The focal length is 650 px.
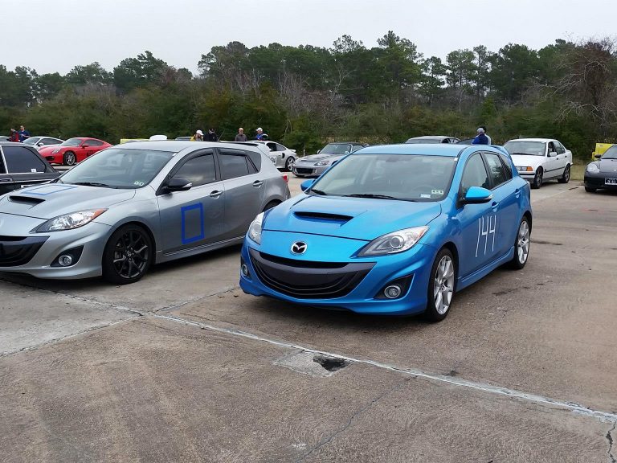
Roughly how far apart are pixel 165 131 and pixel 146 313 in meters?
45.5

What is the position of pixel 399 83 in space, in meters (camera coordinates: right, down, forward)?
(10.84, -17.56, 77.56)

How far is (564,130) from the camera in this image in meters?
37.3

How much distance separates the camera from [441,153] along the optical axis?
22.7 ft

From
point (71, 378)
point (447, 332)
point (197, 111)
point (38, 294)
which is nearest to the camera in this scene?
point (71, 378)

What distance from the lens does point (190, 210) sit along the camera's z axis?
25.7 ft

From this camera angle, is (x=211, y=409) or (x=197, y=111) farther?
(x=197, y=111)

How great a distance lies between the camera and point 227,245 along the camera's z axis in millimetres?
8589

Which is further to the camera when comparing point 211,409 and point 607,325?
point 607,325

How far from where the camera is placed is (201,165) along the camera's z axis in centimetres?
826

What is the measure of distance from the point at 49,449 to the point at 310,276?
102 inches

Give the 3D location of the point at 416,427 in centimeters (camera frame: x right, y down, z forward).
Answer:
(62, 113, 375)

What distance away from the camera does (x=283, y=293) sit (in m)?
5.62

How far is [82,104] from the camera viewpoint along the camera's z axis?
60383 millimetres

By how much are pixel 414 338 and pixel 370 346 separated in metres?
0.44

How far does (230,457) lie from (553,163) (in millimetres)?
19413

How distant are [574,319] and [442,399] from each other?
244cm

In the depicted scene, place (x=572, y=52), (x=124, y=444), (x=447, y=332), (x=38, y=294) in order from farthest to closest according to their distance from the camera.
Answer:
(x=572, y=52) > (x=38, y=294) > (x=447, y=332) > (x=124, y=444)

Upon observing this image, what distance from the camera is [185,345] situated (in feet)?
16.6

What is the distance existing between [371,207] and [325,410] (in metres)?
2.51

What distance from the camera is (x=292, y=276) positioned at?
216 inches

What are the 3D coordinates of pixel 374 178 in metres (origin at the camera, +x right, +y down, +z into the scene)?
(0.69, -0.56, 6.76)

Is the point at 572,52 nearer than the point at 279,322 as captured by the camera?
No
